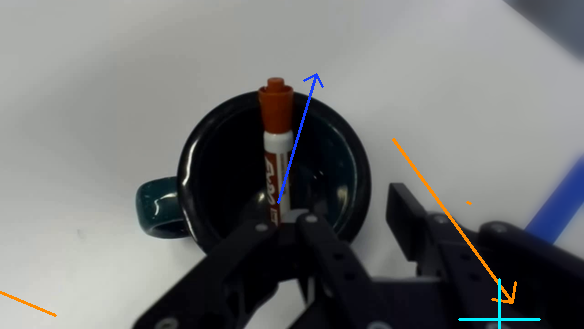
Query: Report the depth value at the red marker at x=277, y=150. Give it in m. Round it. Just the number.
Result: 0.17
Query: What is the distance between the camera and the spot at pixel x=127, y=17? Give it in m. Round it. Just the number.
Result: 0.31
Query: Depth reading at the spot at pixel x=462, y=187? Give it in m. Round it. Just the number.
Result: 0.28
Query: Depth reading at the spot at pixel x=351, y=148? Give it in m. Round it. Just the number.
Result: 0.18
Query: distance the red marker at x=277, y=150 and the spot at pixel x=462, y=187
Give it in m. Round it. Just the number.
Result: 0.19
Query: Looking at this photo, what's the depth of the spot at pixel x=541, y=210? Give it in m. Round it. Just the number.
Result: 0.28
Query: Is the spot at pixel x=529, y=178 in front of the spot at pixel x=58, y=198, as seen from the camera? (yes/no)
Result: No.
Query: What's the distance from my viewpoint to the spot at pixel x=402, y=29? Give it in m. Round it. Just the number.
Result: 0.33
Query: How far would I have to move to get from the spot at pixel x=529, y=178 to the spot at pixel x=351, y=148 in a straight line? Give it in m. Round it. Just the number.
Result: 0.20
